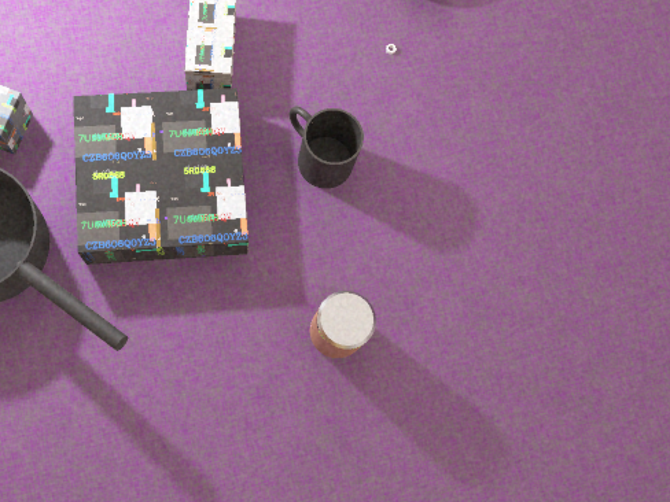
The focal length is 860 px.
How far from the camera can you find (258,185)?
3.994ft

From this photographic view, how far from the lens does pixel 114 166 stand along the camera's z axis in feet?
3.700

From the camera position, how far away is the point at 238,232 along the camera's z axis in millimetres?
1127

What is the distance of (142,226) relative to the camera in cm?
111.3

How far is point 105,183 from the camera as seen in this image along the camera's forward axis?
1121 mm

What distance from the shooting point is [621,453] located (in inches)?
46.84

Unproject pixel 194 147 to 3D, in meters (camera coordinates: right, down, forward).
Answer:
(-0.189, -0.139, 1.147)

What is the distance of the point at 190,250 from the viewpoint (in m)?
1.138

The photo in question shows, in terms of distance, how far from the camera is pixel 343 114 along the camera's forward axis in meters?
1.154

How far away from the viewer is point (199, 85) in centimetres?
121.1

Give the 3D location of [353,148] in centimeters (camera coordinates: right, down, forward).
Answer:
(2.5, -14.3, 121.0)

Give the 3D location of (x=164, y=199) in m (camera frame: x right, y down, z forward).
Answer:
(-0.225, -0.068, 1.125)
